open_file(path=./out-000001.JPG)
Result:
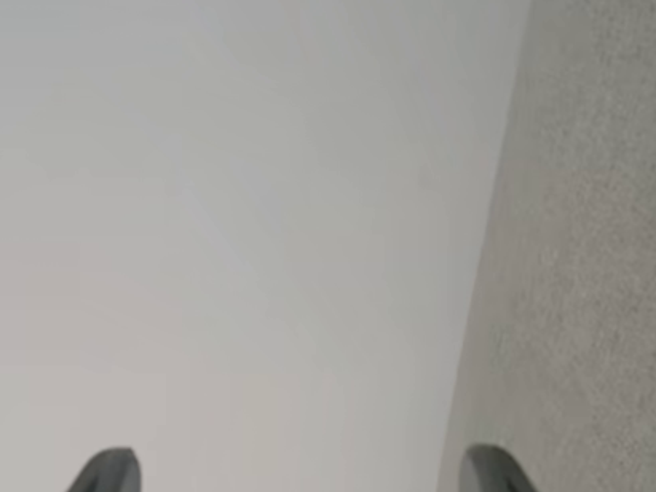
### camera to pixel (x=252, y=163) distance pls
Roughly 55.7 centimeters

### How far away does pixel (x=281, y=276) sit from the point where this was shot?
Roughly 58.6 centimeters

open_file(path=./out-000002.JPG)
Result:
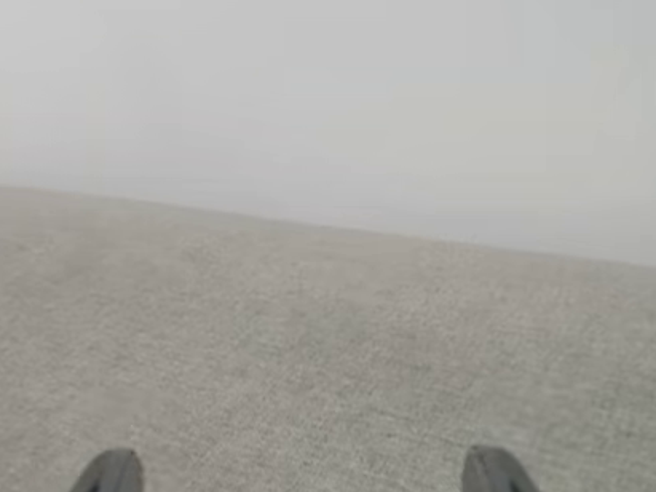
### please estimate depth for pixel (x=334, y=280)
Roughly 29.2 centimeters

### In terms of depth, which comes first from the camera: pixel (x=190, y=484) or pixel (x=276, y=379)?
Pixel (x=190, y=484)

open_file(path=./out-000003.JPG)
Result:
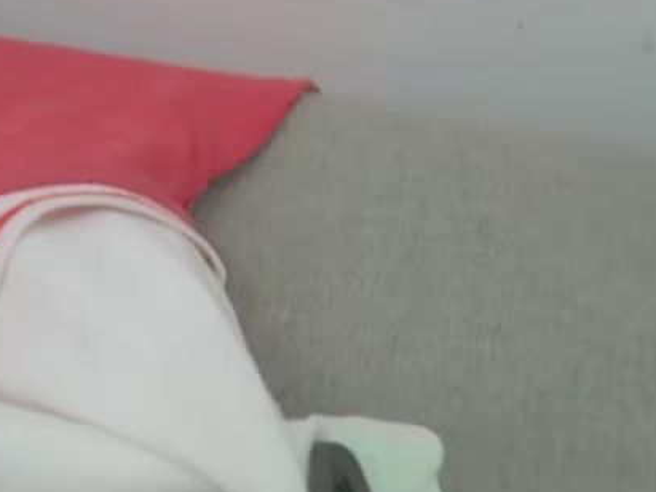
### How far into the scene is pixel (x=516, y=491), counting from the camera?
Roughly 21.6 centimeters

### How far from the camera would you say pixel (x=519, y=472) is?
Roughly 22.0 centimeters

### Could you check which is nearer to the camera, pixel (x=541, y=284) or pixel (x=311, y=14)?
Pixel (x=541, y=284)

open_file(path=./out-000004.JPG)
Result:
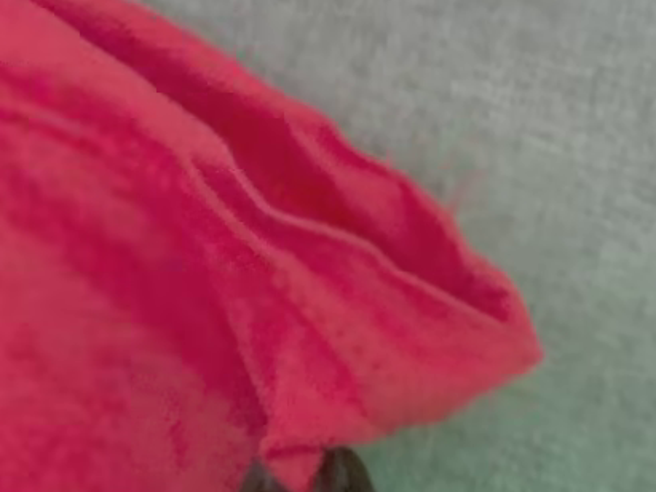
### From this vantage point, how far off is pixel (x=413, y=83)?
Roughly 13.9 centimeters

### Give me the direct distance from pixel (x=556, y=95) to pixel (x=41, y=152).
Roughly 8.6 centimeters

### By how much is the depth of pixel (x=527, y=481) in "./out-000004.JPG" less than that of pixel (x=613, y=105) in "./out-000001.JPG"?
16.2 centimeters

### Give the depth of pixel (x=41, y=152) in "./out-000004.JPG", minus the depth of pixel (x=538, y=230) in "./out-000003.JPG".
-16.7 centimeters

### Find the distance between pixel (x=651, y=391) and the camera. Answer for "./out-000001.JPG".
Roughly 24.8 centimeters

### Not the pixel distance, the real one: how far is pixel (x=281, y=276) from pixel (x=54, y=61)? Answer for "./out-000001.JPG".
Roughly 21.4 centimeters

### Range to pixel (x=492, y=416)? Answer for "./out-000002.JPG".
Roughly 22.0 centimeters

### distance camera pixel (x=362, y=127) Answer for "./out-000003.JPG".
Roughly 31.5 centimeters

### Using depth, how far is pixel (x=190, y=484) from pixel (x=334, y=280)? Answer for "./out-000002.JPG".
Roughly 10.8 centimeters

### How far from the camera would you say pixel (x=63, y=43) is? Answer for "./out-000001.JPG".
Roughly 51.4 centimeters

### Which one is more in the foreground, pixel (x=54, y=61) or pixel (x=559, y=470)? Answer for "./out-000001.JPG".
Pixel (x=559, y=470)

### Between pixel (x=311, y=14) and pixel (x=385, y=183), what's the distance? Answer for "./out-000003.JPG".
Roughly 17.0 centimeters

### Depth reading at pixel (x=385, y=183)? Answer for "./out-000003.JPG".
Roughly 29.3 centimeters

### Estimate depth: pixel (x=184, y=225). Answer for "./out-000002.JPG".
Roughly 34.2 centimeters

